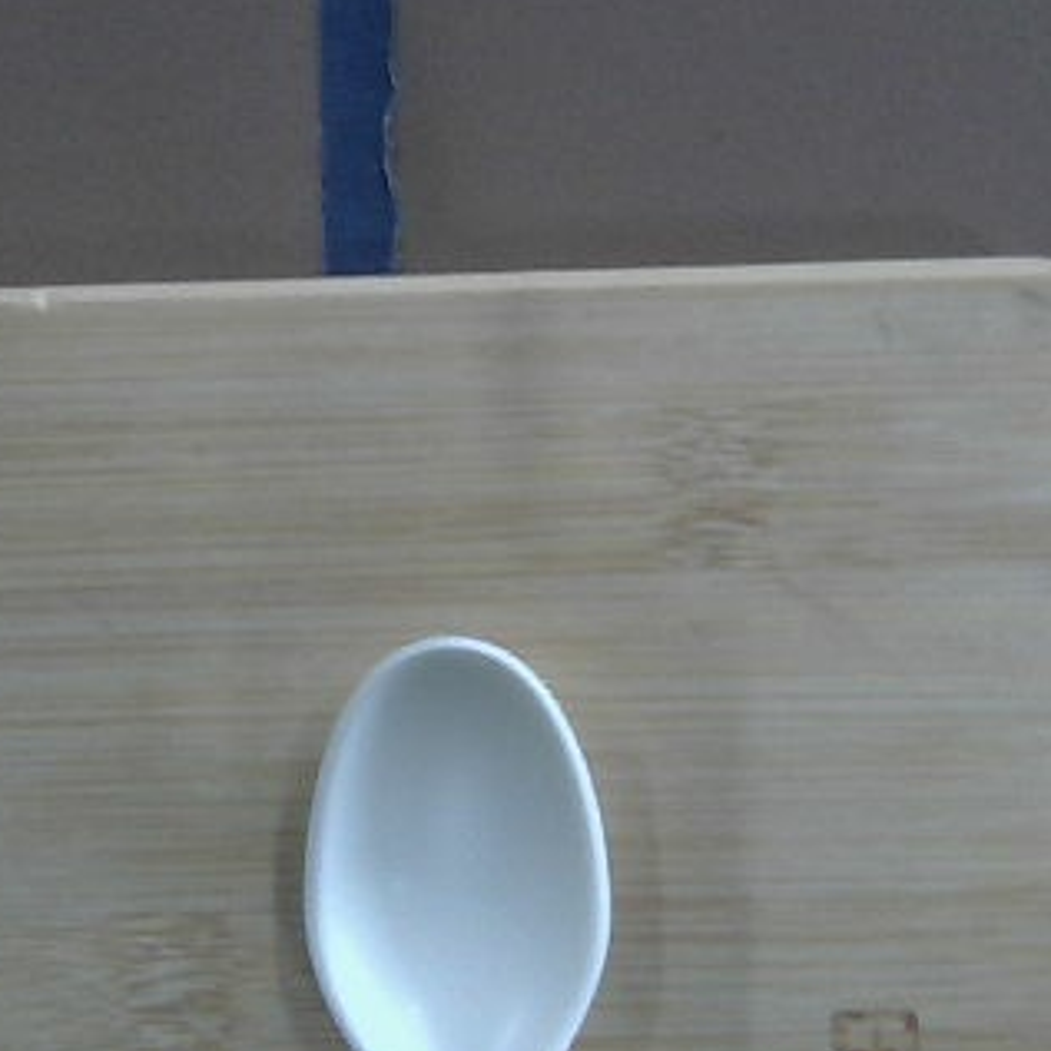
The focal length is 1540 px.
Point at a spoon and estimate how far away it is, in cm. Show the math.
Location: (452, 880)
Edge pixels: (306, 920), (608, 920)
Size in pixels = 608 - 306 = 302 px
Real size ≈ 3.4 cm
Distance = focal length × real size / size in pixels = 1540 × 3.4 / 302 = 17.3 cm
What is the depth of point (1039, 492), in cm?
17.8
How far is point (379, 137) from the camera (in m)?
0.190
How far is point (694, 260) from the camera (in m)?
0.189
